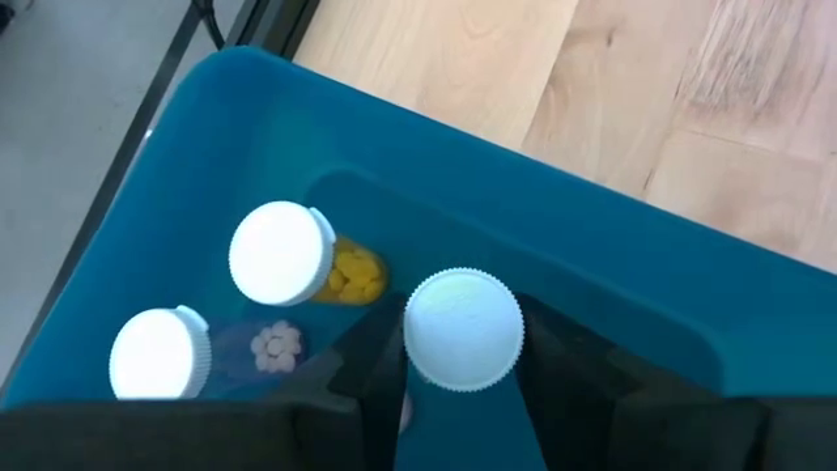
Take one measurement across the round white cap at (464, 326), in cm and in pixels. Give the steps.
Real size: about 2.6 cm
Edges: (464, 268), (464, 391)
Apparent size = 391 - 268 = 123 px
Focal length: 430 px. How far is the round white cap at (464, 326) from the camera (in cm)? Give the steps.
Distance = focal length * real size / apparent size = 430 * 2.6 / 123 = 9.1 cm
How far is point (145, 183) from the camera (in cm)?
11.6
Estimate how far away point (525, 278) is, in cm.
15.0
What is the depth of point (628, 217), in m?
0.089
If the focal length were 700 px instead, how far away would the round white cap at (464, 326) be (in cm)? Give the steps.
Distance = focal length * real size / apparent size = 700 * 2.6 / 123 = 14.8 cm
